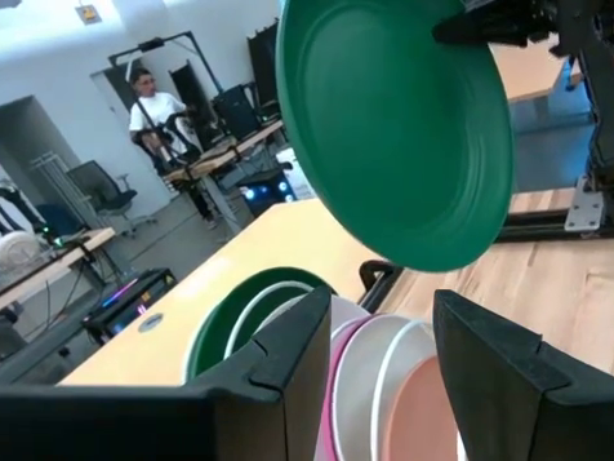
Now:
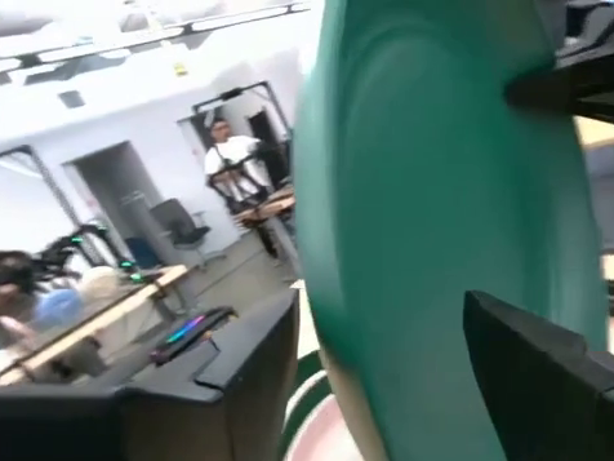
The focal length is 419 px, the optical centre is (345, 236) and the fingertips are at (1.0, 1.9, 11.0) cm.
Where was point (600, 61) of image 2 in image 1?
[490, 4]
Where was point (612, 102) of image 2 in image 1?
[502, 31]
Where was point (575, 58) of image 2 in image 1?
[475, 4]
